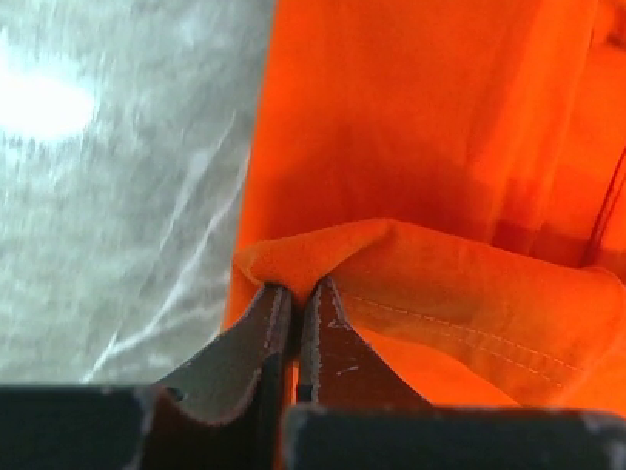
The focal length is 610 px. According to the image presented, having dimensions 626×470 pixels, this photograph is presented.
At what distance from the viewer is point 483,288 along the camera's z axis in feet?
0.536

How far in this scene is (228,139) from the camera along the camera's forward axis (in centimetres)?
17.6

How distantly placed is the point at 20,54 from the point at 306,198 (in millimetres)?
85

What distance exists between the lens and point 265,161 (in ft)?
0.571

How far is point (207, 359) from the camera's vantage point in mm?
91

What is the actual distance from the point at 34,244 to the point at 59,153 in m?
0.030

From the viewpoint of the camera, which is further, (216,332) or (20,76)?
(216,332)

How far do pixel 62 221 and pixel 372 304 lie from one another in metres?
0.094

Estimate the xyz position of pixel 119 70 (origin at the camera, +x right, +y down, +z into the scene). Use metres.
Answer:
(-0.052, -0.044, 0.161)

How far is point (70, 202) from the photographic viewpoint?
6.93 inches

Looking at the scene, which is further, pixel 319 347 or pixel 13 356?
pixel 13 356

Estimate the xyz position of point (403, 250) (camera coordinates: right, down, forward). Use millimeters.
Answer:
(23, 4, 156)

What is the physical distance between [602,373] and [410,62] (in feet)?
0.425

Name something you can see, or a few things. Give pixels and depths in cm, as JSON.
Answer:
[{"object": "orange shirt", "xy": [455, 73], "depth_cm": 16.9}]

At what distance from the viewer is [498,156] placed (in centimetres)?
17.9

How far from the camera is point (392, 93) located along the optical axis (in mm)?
170

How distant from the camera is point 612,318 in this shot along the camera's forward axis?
17.4cm

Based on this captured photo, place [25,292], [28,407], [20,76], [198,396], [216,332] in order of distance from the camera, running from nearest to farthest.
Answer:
1. [28,407]
2. [198,396]
3. [20,76]
4. [25,292]
5. [216,332]
